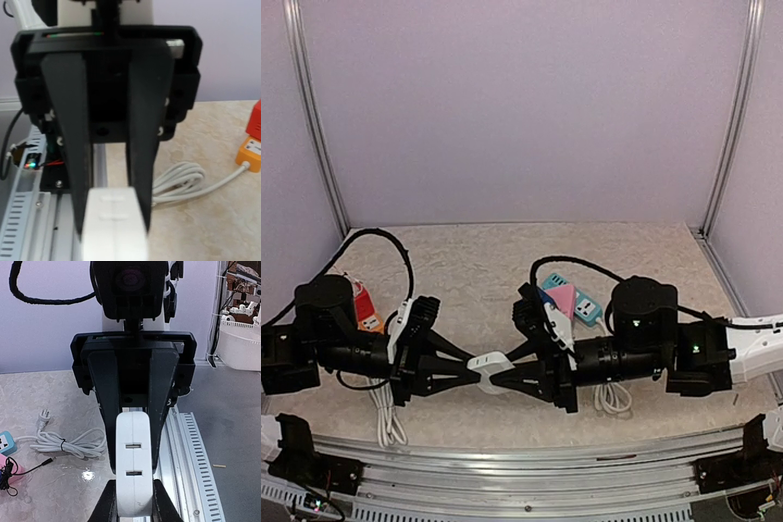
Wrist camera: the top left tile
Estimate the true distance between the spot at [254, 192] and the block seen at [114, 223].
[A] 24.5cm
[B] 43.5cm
[B]

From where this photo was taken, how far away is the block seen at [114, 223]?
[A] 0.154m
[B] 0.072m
[B]

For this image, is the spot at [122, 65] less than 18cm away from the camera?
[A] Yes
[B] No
[A]

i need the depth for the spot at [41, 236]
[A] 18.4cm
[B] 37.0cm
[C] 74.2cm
[B]

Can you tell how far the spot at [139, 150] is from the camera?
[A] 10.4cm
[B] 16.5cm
[A]

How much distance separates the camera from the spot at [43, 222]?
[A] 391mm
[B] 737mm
[A]

